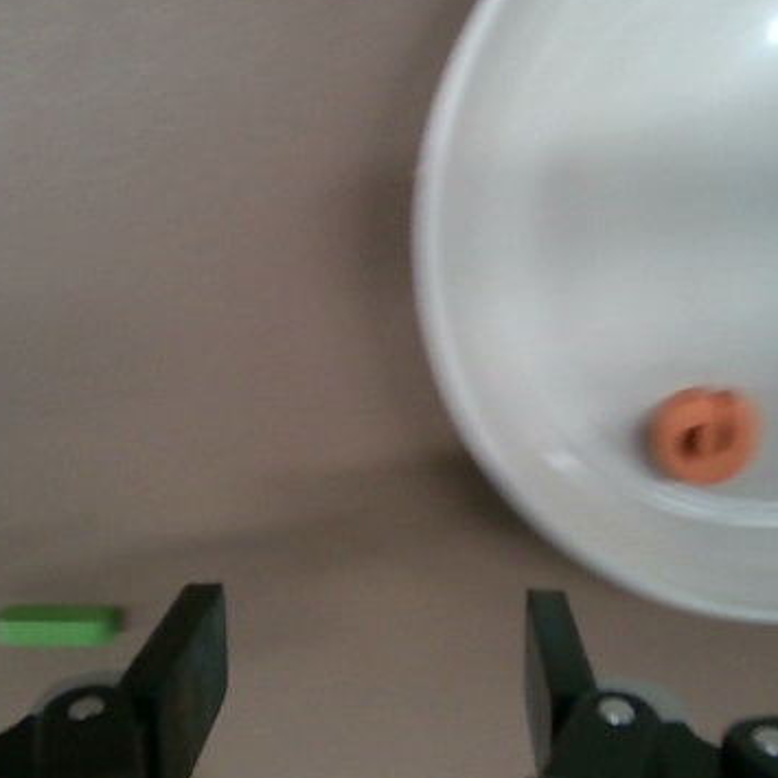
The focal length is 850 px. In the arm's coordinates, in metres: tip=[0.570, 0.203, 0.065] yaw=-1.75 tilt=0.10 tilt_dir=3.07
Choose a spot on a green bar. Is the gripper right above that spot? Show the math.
Green bar: at (23, 625)
Going straight down, the gripper lands at: (389, 487)
Offset right in the image: about -0.102 m
Offset up in the image: about -0.038 m
Image right, in the arm's axes = (cos(yaw), sin(yaw)) = (cos(-1.75), sin(-1.75)) = (-0.178, -0.984)
Image up, in the arm's axes = (-sin(yaw), cos(yaw)) = (0.984, -0.178)
Move = offset right * image right + offset up * image up = -0.102 * (-0.178, -0.984) + (-0.038) * (0.984, -0.178) = (-0.019, 0.107) m
Target = tip + move = (0.570, 0.203) + (-0.019, 0.107) = (0.551, 0.310) m
Distance to move = sqrt((-0.019)^2 + 0.107^2) = 0.109 m
Lined up (within 0.02 m)? 0.109 >= 0.02, so no
